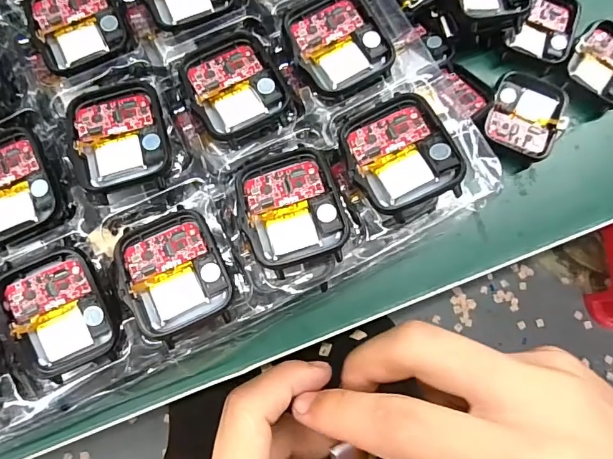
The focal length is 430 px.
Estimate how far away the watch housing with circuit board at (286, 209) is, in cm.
16.6
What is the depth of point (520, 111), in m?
0.22
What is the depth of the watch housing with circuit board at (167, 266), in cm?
16.3
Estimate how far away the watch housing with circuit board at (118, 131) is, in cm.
17.2
